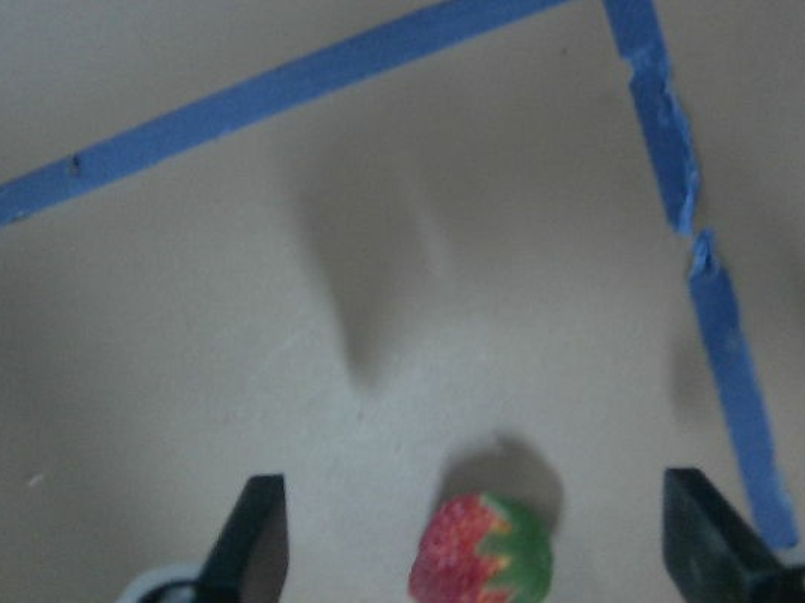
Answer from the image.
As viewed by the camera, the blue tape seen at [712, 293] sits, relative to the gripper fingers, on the right.
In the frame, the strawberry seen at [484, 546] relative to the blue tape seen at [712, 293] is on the left.
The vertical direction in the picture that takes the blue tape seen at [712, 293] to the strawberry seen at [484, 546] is down.
